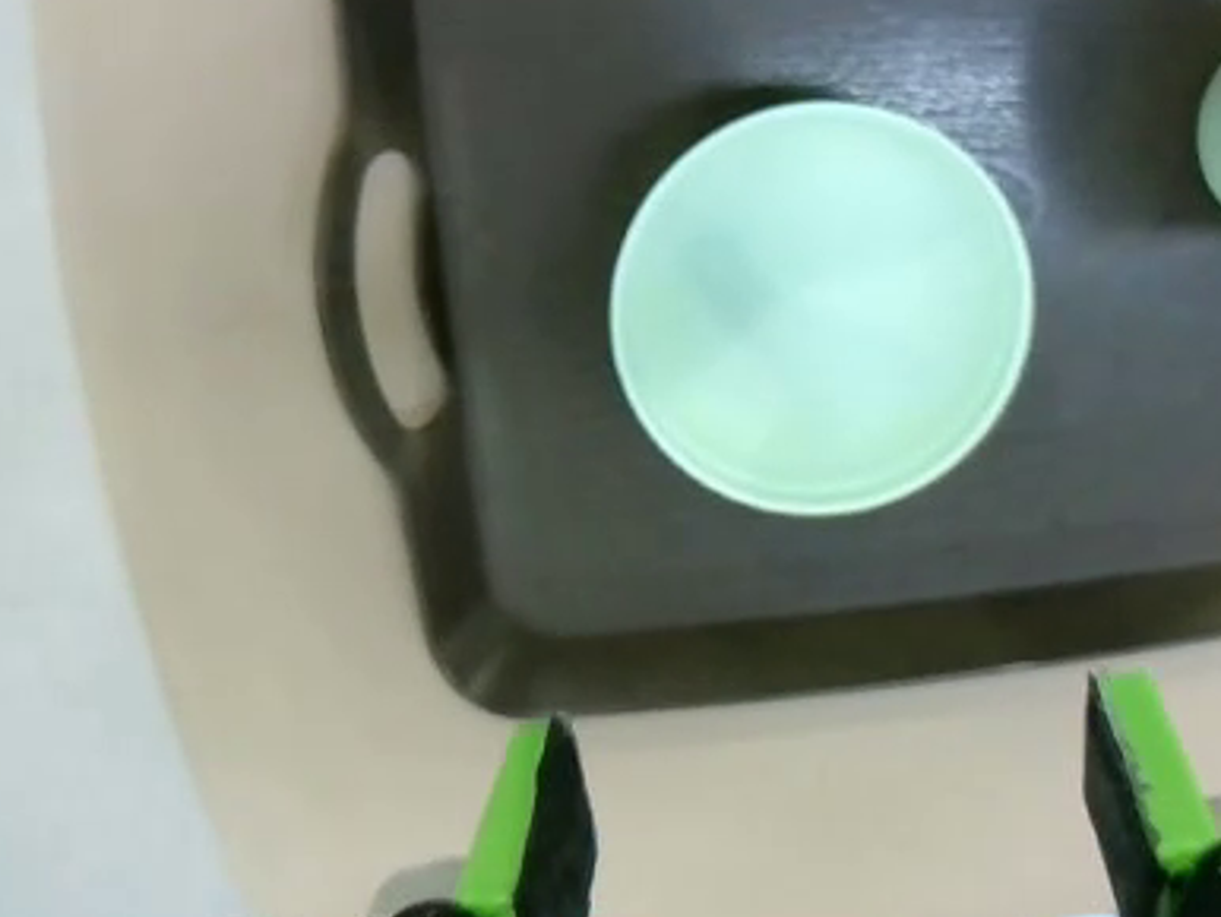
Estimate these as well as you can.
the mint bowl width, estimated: 13 cm.
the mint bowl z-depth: 35 cm.
